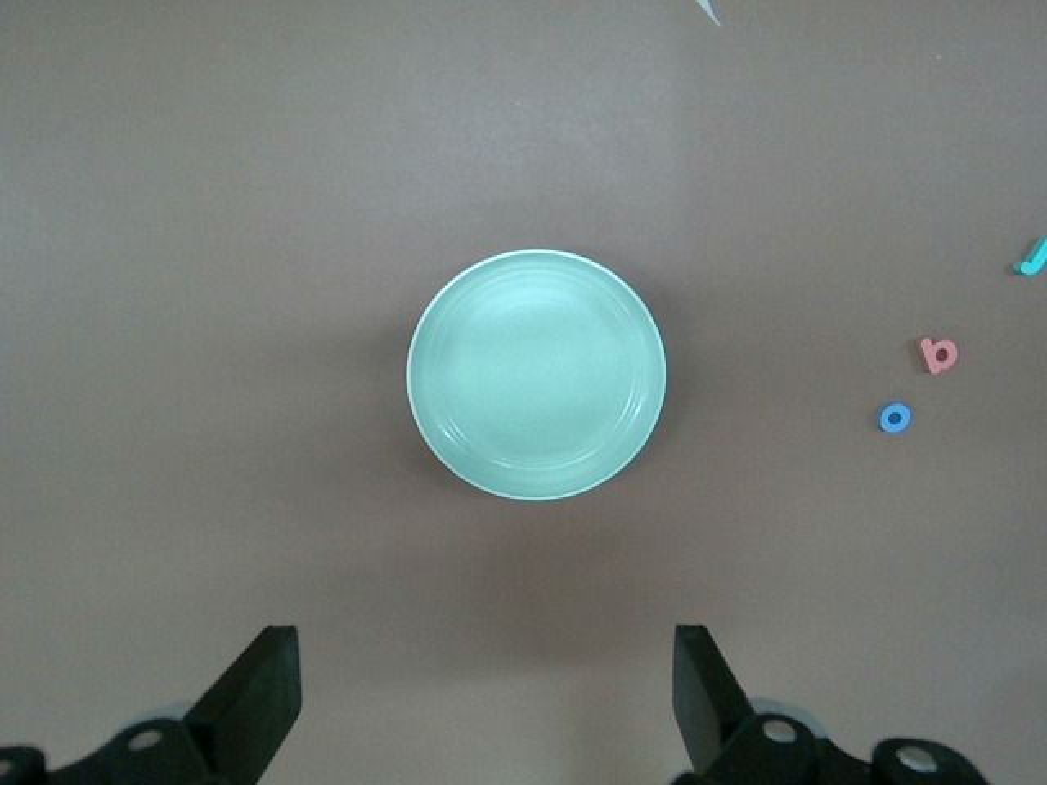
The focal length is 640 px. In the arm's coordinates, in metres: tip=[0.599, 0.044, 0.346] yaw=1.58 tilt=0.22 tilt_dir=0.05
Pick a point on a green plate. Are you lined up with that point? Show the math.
Green plate: pixel (535, 358)
Spot straight below the gripper: (510, 342)
Gap right in the image ≈ 0.020 m
Gap up in the image ≈ -0.013 m
Image right, in the arm's axes = (cos(yaw), sin(yaw)) = (cos(1.58), sin(1.58)) = (-0.009, 1.000)
Image up, in the arm's axes = (-sin(yaw), cos(yaw)) = (-1.000, -0.009)
Move = gap right · image right + gap up · image up = 0.020 · (-0.009, 1.000) + (-0.013) · (-1.000, -0.009) = (0.013, 0.020) m
Target = tip + move = (0.599, 0.044) + (0.013, 0.020) = (0.612, 0.064) m
Length of the move = √(0.013² + 0.020²) = 0.024 m
Lined up (within 0.02 m)? 0.024 ≥ 0.02, so no
